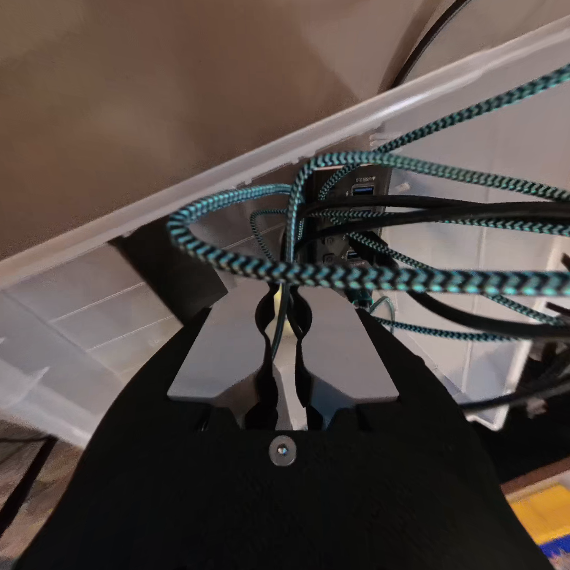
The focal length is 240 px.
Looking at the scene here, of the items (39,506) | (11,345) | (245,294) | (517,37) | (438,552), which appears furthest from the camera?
(39,506)

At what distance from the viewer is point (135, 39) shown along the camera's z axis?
0.364ft

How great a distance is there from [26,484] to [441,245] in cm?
102.8

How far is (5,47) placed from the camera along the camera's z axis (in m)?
0.105

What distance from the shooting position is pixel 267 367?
0.240 feet

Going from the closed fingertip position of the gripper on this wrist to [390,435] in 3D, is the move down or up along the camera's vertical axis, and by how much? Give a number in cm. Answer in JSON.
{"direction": "down", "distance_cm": 4.8}

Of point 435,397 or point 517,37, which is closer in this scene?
point 435,397

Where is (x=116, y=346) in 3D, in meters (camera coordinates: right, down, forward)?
(-0.141, 0.052, 0.200)

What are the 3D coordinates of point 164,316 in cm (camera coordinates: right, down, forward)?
(-9.7, 2.5, 19.2)

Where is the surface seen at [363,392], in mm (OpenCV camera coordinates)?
(22, 29, 65)

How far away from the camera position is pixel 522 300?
0.101 metres

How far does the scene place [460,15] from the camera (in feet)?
0.413

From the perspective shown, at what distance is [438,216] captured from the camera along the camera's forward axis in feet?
0.255

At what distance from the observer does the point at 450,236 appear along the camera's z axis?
0.150 m

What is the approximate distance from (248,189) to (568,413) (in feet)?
6.208

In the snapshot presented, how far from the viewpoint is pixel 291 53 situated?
0.123 metres

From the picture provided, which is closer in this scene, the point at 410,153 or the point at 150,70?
the point at 150,70

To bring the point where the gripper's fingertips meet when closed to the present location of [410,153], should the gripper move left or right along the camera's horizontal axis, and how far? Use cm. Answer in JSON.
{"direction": "right", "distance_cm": 7.6}

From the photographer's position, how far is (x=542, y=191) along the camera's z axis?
74 mm

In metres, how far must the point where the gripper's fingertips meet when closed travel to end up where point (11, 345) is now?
0.189

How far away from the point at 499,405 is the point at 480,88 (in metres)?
0.163

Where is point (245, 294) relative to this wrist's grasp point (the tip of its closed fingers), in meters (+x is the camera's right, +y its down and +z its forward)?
(-0.017, 0.017, -0.049)

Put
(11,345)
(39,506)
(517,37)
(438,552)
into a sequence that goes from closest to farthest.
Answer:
(438,552) → (517,37) → (11,345) → (39,506)

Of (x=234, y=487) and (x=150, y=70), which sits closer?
(x=234, y=487)

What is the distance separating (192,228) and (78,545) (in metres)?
0.148

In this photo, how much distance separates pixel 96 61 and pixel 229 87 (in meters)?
0.061

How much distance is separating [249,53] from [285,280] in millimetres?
135
